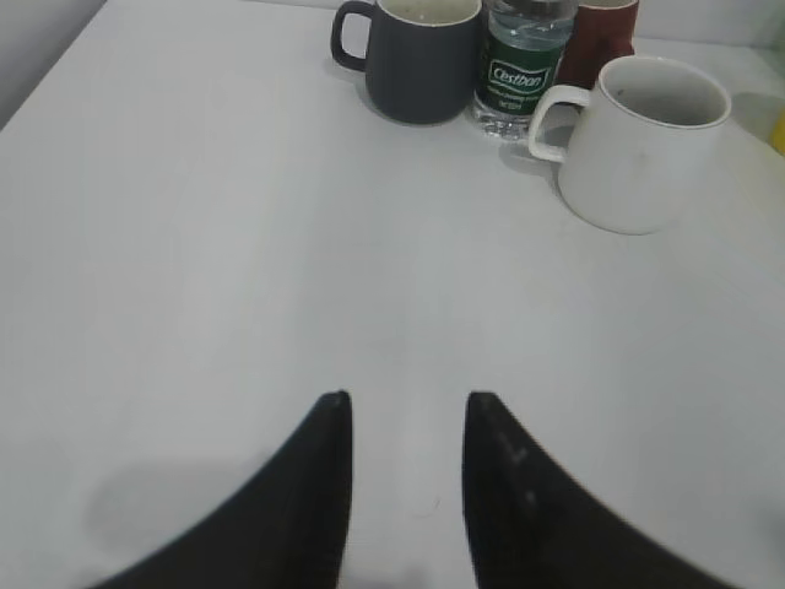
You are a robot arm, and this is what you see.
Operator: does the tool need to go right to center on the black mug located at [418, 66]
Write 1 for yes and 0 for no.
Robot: 1
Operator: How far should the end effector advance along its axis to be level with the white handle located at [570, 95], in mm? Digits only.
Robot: 313
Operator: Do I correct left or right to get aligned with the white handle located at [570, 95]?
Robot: right
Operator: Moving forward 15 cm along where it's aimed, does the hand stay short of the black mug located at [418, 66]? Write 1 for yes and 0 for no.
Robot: 1
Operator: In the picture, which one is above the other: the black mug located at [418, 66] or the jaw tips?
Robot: the black mug located at [418, 66]
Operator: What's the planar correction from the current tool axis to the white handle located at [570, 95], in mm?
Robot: right: 111 / up: 43
